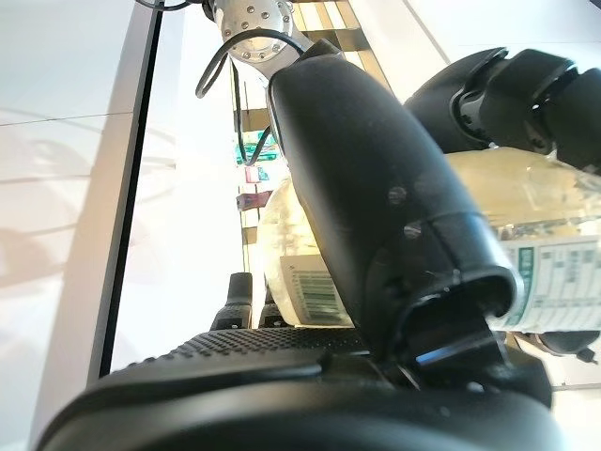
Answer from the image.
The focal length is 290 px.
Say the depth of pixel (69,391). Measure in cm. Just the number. 24.1
